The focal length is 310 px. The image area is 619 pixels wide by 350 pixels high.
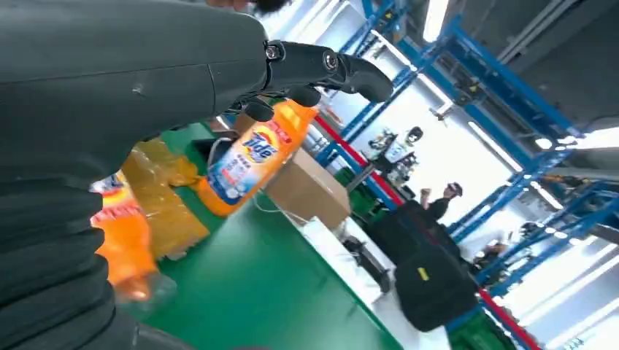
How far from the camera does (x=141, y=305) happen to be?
1.008ft

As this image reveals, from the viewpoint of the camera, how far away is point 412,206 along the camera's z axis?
181.0 cm

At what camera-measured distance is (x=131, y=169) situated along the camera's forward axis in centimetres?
45.6
